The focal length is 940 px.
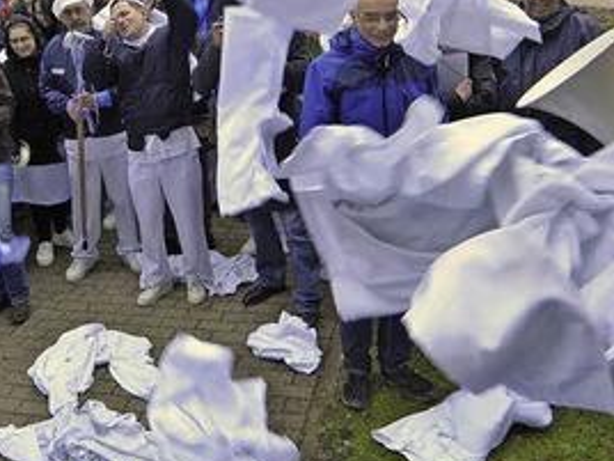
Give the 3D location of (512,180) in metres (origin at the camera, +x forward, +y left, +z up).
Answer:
(1.41, -0.29, 0.07)

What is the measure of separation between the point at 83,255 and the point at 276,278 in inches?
59.2

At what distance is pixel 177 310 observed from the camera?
236 inches

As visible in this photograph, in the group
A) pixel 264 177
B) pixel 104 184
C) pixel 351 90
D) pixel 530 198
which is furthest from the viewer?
pixel 104 184

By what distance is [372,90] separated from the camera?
4.42 metres

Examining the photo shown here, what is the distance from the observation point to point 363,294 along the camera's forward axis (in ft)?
5.17

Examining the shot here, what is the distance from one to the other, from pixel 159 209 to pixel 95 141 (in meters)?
0.85

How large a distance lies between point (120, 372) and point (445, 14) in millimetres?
3136

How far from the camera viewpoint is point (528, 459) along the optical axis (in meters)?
4.32

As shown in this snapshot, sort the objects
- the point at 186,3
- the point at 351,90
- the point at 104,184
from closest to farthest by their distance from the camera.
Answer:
the point at 351,90 < the point at 186,3 < the point at 104,184

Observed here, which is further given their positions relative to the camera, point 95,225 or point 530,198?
point 95,225

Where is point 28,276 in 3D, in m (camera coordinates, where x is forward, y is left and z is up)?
(6.72, 2.05, -0.34)

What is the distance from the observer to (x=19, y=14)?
7.08 m

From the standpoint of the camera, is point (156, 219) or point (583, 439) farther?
point (156, 219)

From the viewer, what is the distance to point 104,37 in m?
5.95

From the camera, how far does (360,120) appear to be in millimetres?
4419

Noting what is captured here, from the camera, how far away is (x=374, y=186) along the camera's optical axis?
149cm

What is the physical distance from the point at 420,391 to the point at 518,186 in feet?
11.8

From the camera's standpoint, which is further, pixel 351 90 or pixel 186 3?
pixel 186 3

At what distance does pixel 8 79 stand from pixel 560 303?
19.1 ft

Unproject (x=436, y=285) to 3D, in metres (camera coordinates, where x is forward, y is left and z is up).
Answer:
(1.24, -0.16, -0.07)

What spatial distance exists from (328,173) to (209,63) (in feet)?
14.4

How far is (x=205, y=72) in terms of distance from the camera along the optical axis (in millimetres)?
5731
